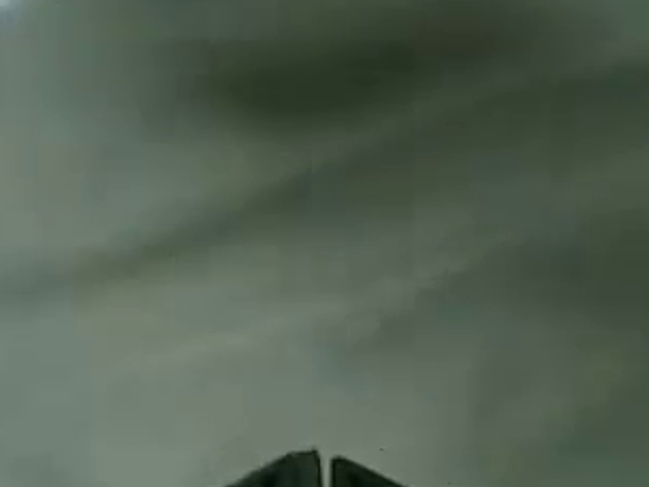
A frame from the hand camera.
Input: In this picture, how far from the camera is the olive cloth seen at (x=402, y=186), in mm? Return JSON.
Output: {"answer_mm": 169}
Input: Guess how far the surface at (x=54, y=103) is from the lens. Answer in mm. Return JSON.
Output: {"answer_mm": 168}
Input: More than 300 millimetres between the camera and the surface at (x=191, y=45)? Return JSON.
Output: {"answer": false}
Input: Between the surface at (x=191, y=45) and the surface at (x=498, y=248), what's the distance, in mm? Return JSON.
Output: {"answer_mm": 64}
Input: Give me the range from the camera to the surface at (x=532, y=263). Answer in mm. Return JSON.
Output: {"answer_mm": 177}
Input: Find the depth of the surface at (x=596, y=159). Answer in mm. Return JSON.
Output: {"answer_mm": 168}
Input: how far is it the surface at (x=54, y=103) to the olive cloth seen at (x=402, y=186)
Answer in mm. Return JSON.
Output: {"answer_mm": 60}
